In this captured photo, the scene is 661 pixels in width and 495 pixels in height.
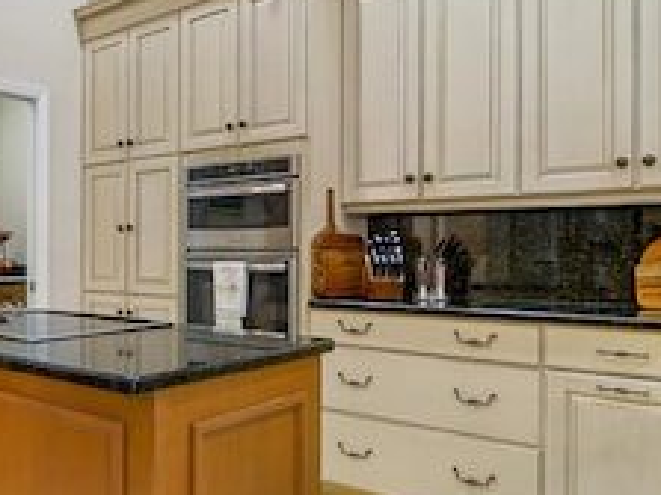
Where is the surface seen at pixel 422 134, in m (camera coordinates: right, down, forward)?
(0.35, -0.50, 3.36)

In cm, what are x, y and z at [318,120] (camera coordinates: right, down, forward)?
(-10, -60, 336)

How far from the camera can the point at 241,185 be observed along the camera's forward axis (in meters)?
3.47

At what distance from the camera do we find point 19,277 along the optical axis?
16.6ft

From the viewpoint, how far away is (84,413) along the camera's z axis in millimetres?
1352

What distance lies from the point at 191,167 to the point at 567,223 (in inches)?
68.9

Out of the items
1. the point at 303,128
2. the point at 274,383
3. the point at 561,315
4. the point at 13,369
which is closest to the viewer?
the point at 13,369

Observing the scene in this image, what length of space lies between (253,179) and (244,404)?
2049mm

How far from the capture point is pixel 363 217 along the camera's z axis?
145 inches

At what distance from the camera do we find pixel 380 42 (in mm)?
3446

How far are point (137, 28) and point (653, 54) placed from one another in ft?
7.99

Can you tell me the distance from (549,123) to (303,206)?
3.36ft

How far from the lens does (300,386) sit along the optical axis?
1732mm

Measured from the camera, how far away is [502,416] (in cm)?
287

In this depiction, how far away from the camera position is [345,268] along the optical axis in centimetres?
335

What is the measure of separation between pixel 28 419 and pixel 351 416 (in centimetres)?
190

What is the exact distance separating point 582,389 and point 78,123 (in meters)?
2.97

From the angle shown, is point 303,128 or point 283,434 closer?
point 283,434

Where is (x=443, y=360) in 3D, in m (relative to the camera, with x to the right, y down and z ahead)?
(0.38, 0.44, 2.96)

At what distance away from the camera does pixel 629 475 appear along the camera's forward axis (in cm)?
270

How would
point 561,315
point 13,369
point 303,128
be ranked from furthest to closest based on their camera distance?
1. point 303,128
2. point 561,315
3. point 13,369

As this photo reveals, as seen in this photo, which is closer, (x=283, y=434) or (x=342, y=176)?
(x=283, y=434)

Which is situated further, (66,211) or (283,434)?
(66,211)
